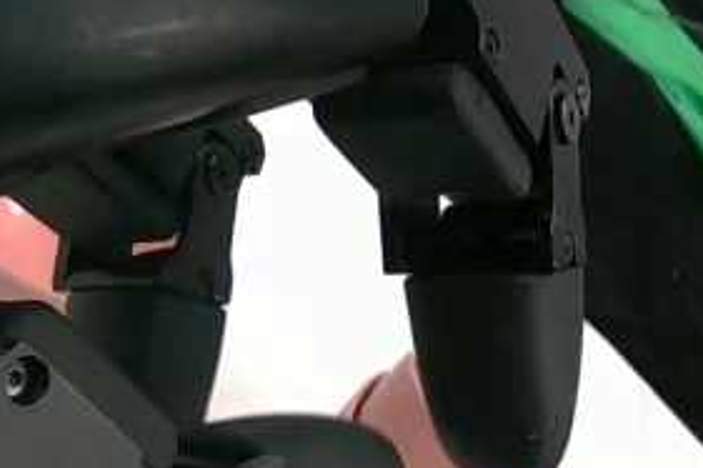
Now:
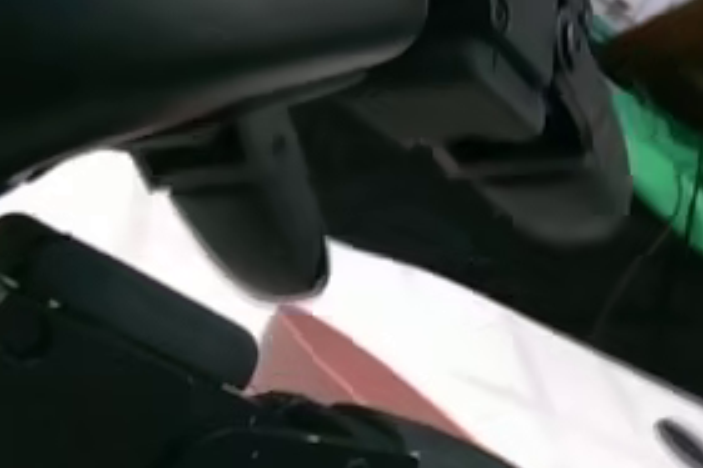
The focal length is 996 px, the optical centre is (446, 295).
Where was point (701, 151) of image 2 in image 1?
out of view
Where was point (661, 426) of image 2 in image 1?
out of view
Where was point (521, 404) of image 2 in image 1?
out of view
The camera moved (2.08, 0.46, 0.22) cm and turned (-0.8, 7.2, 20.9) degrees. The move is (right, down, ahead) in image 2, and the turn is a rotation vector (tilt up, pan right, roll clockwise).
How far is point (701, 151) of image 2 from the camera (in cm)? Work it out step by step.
Match in image 1: out of view, so can't triangulate
Estimated depth ~ 111.4 cm
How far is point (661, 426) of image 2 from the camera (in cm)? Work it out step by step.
Match in image 1: out of view, so can't triangulate
Estimated depth ~ 71.7 cm
